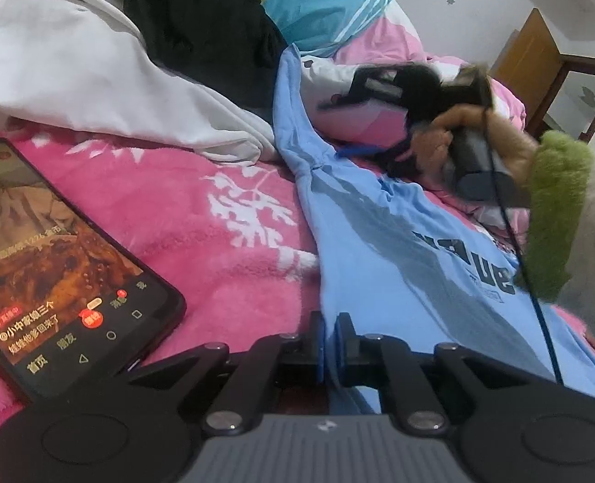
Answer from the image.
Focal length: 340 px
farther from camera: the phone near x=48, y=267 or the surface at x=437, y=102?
I'd go with the surface at x=437, y=102.
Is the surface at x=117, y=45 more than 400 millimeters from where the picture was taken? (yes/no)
No.
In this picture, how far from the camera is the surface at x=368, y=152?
Depth: 57.6 centimeters.
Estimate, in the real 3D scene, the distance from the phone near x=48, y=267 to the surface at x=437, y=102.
It's about 32.3 centimeters.
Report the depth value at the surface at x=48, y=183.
It's roughly 13.1 centimeters from the lens.
